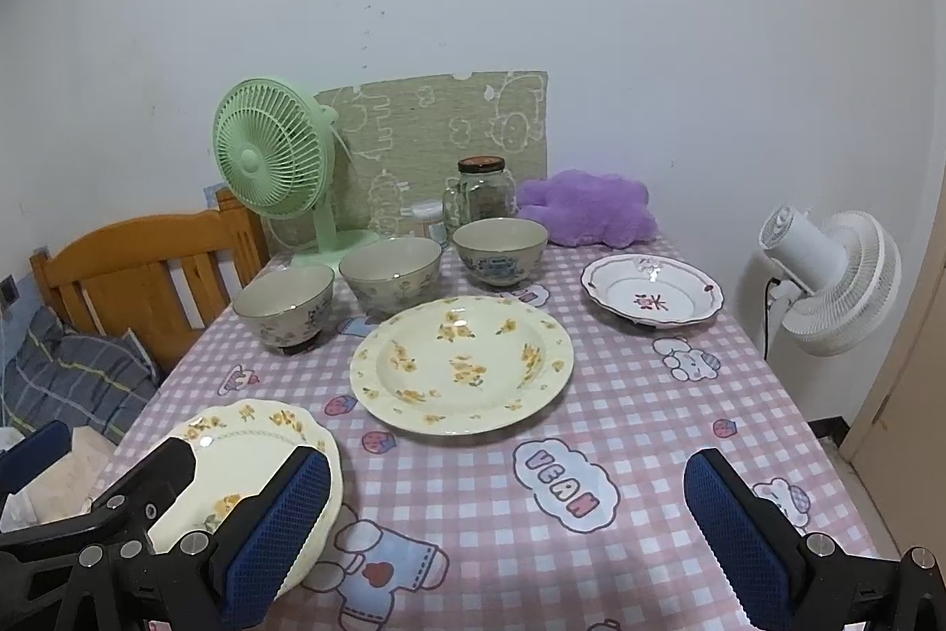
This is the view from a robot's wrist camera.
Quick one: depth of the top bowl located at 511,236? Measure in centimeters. Roughly 58.1 centimeters.
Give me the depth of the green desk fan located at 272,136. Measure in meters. The camera is 0.443 meters from the green desk fan located at 272,136.
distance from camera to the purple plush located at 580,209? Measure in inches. Depth: 25.2 inches.
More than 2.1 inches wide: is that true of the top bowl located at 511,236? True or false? true
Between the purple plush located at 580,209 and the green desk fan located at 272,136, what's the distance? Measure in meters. Around 0.460 meters.
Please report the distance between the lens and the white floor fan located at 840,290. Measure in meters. I'd say 0.558 meters.
